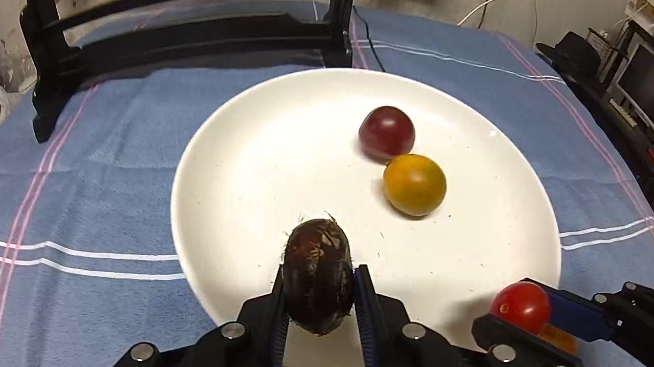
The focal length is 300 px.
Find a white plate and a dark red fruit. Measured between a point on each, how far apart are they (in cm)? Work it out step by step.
White plate: at (238, 192), depth ≈ 18.6 cm
Dark red fruit: at (385, 132), depth ≈ 19.5 cm
Gap in the image plane ≈ 10.4 cm
Depth gap = 19.5 − 18.6 = 0.9 cm
Total distance = √(gap in the image plane² + depth gap²) = √(10.4² + 0.9²) = 10.4 cm
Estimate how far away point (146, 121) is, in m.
0.230
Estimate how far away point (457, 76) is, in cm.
34.0
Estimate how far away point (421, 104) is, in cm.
24.8
